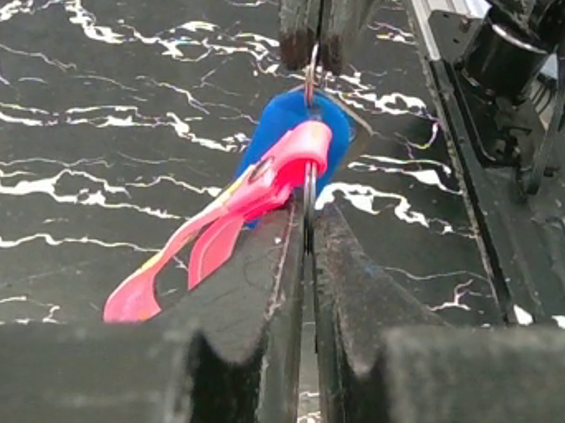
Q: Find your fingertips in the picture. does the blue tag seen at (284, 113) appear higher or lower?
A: In the picture, the blue tag seen at (284, 113) appears higher than the fingertips.
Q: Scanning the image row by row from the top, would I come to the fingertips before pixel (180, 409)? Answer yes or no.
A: Yes.
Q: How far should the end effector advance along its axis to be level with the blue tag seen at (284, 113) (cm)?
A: It's 1.9 centimetres.
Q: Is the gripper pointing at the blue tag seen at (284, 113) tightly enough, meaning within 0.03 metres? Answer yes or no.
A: Yes.
